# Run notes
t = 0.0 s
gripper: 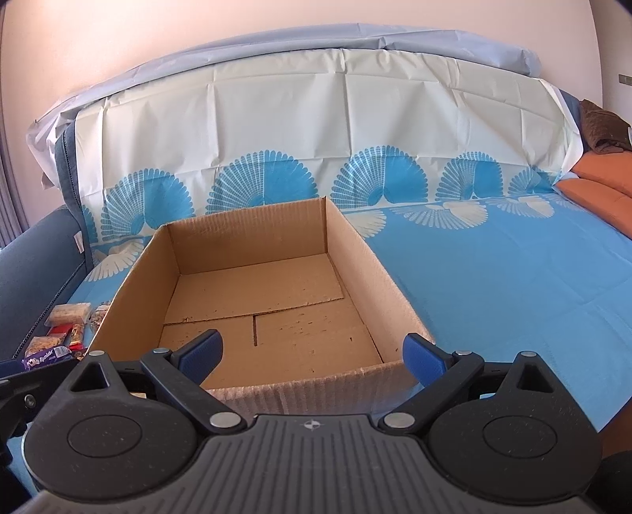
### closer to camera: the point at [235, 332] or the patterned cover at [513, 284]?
Going with the point at [235, 332].

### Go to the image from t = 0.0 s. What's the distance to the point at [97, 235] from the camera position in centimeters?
Approximately 60.8 centimeters.

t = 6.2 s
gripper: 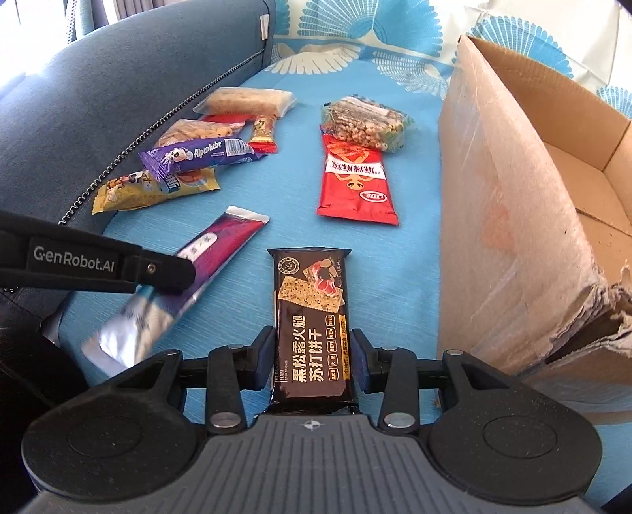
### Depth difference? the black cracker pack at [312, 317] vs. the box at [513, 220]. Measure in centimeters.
Around 4.5 centimeters, I think.

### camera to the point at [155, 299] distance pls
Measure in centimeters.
I'd say 14.7 centimeters.

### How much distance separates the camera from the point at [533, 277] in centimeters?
It's about 7.8 centimeters away.

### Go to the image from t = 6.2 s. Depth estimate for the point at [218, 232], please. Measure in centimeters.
Close to 19.8 centimeters.

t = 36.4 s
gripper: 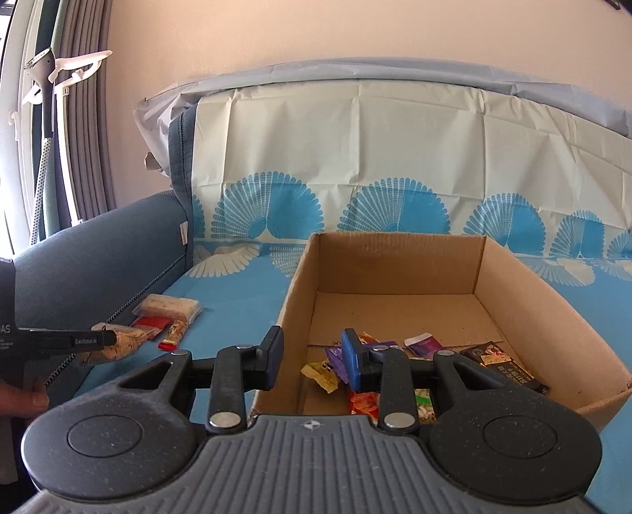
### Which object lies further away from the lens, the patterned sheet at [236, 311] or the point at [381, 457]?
That's the patterned sheet at [236, 311].

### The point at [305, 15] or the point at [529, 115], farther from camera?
The point at [305, 15] is further.

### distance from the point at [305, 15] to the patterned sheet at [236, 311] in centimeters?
My estimate is 83.7 centimeters.

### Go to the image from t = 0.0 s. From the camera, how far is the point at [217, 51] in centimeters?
Looks like 55.6 centimeters.

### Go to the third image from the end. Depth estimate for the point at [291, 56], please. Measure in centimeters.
58.8 centimeters, roughly.

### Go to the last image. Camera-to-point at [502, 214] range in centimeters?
60.9 centimeters.

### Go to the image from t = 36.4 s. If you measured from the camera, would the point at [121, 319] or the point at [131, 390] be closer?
I'd say the point at [131, 390].

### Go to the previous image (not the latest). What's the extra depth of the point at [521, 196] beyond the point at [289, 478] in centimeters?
Around 5.0 centimeters deeper.

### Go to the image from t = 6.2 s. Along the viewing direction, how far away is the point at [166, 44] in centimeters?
The depth is 23.5 centimeters.

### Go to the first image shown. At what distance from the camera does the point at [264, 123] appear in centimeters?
Maybe 62.5 centimeters.

